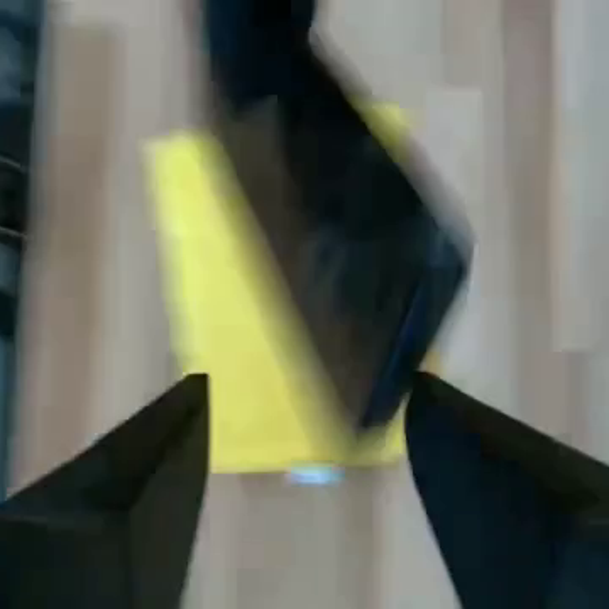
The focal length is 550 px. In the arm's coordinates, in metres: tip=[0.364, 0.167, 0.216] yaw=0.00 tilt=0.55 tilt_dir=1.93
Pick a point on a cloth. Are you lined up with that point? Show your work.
Cloth: at (229, 305)
Going straight down, the gripper lands at: (359, 396)
Error right in the picture ≈ -0.075 m
Error up in the picture ≈ 0.054 m
Picture right, in the arm's axes = (cos(yaw), sin(yaw)) = (cos(0.00), sin(0.00)) = (1.000, 0.000)
Picture up, in the arm's axes = (-sin(yaw), cos(yaw)) = (0.000, 1.000)
Move = error right · picture right + error up · picture up = -0.075 · (1.000, 0.000) + 0.054 · (0.000, 1.000) = (-0.075, 0.054) m
Target = tip + move = (0.364, 0.167) + (-0.075, 0.054) = (0.289, 0.221) m
Length of the move = √((-0.075)² + 0.054²) = 0.092 m
Lined up (within 0.02 m)? 0.092 ≥ 0.02, so no
